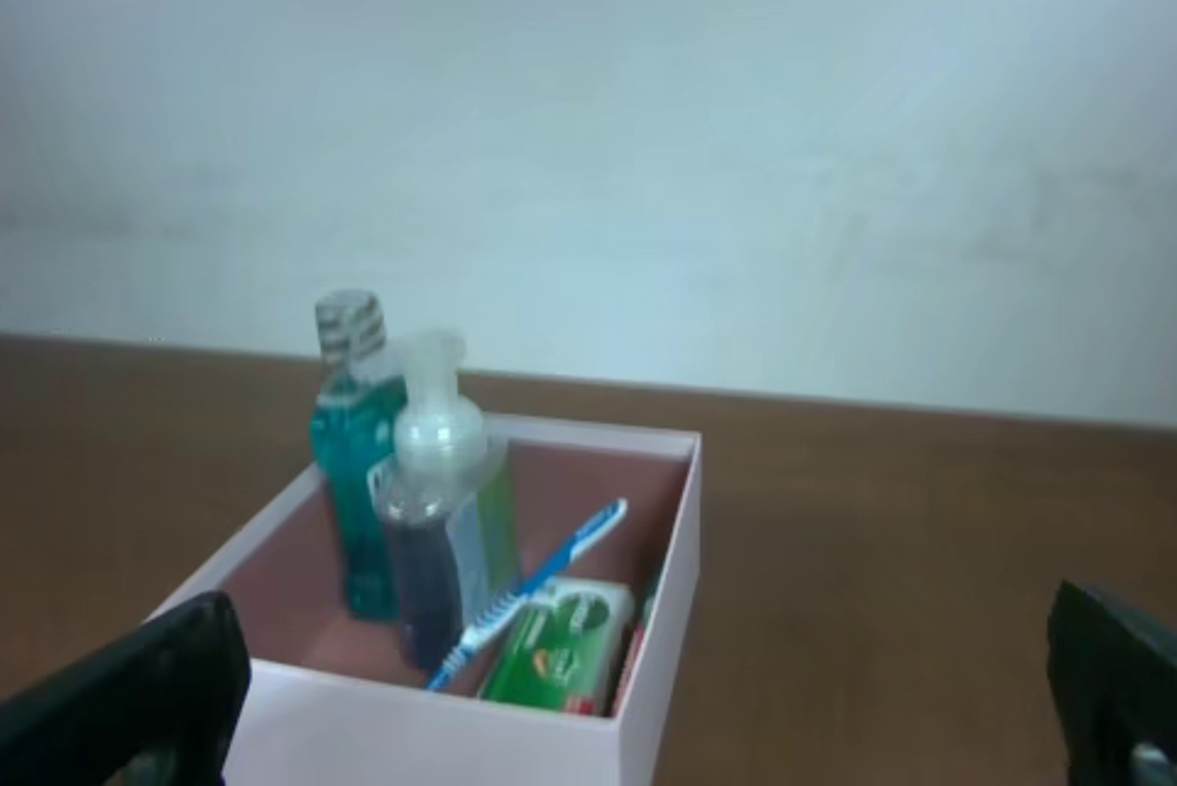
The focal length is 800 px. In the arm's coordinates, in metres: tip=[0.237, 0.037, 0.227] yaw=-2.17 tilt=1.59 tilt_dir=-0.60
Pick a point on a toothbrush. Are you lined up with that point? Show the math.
Toothbrush: pixel (505, 606)
Going straight down, the gripper lands: below the picture
Gap right in the picture ≈ -0.067 m
Gap up in the picture ≈ 0.247 m
Picture right, in the arm's axes = (cos(yaw), sin(yaw)) = (cos(-2.17), sin(-2.17)) = (-0.564, -0.826)
Picture up, in the arm's axes = (-sin(yaw), cos(yaw)) = (0.826, -0.564)
Move = gap right × picture right + gap up × picture up = -0.067 × (-0.564, -0.826) + 0.247 × (0.826, -0.564) = (0.242, -0.084) m
Target = tip + move = (0.237, 0.037) + (0.242, -0.084) = (0.479, -0.047) m
Length of the move = √(0.242² + (-0.084)²) = 0.256 m
Lined up (within 0.02 m)? 0.256 ≥ 0.02, so no
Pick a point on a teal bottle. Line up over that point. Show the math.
Teal bottle: pixel (358, 405)
Going straight down, the gripper lands: below the picture
Gap right in the picture ≈ -0.133 m
Gap up in the picture ≈ 0.270 m
Picture right, in the arm's axes = (cos(yaw), sin(yaw)) = (cos(-2.17), sin(-2.17)) = (-0.564, -0.826)
Picture up, in the arm's axes = (-sin(yaw), cos(yaw)) = (0.826, -0.564)
Move = gap right × picture right + gap up × picture up = -0.133 × (-0.564, -0.826) + 0.270 × (0.826, -0.564) = (0.298, -0.042) m
Target = tip + move = (0.237, 0.037) + (0.298, -0.042) = (0.535, -0.005) m
Length of the move = √(0.298² + (-0.042)²) = 0.301 m
Lined up before the move (within 0.02 m)? 0.301 ≥ 0.02, so no
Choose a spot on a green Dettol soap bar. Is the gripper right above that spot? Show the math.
Green Dettol soap bar: pixel (554, 667)
Going straight down, the gripper lands: below the picture
Gap right in the picture ≈ -0.038 m
Gap up in the picture ≈ 0.205 m
Picture right, in the arm's axes = (cos(yaw), sin(yaw)) = (cos(-2.17), sin(-2.17)) = (-0.564, -0.826)
Picture up, in the arm's axes = (-sin(yaw), cos(yaw)) = (0.826, -0.564)
Move = gap right × picture right + gap up × picture up = -0.038 × (-0.564, -0.826) + 0.205 × (0.826, -0.564) = (0.191, -0.084) m
Target = tip + move = (0.237, 0.037) + (0.191, -0.084) = (0.428, -0.047) m
Length of the move = √(0.191² + (-0.084)²) = 0.209 m
Lined up (within 0.02 m)? 0.209 ≥ 0.02, so no
